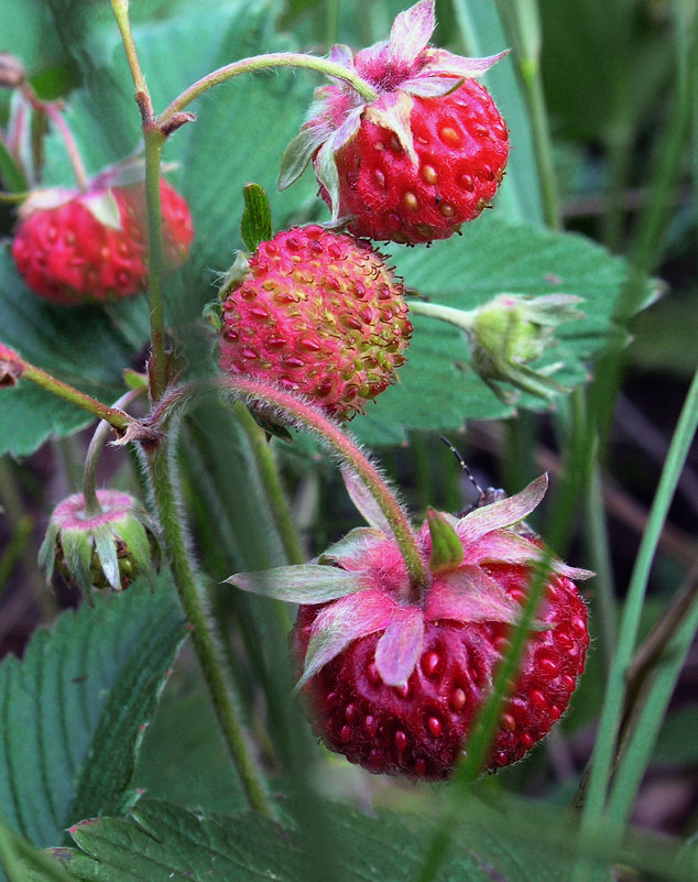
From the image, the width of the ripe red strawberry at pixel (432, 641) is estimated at 0.6 in.
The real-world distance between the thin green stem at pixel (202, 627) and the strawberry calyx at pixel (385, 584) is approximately 0.5 in.
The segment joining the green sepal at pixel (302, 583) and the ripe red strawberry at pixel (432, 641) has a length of 0.3 in.
